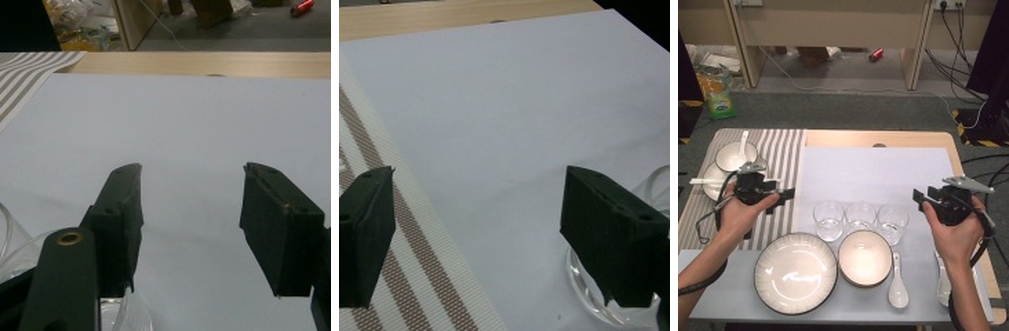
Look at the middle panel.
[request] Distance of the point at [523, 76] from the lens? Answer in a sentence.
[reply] From where the picture was taken, the point at [523, 76] is about 13.0 inches away.
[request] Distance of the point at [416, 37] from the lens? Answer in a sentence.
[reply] From where the picture was taken, the point at [416, 37] is about 12.1 inches away.
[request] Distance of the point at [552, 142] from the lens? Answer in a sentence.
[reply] From where the picture was taken, the point at [552, 142] is about 11.2 inches away.
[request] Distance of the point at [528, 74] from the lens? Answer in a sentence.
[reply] From where the picture was taken, the point at [528, 74] is about 13.3 inches away.
